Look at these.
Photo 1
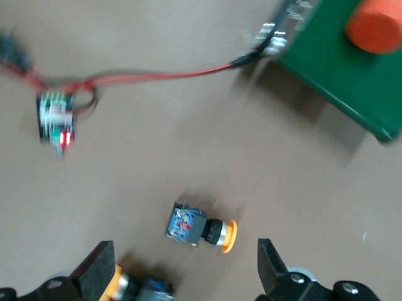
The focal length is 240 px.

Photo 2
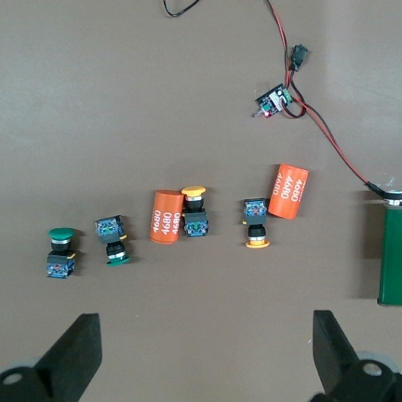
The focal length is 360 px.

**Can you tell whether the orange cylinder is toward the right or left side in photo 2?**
right

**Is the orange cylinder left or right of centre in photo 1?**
right

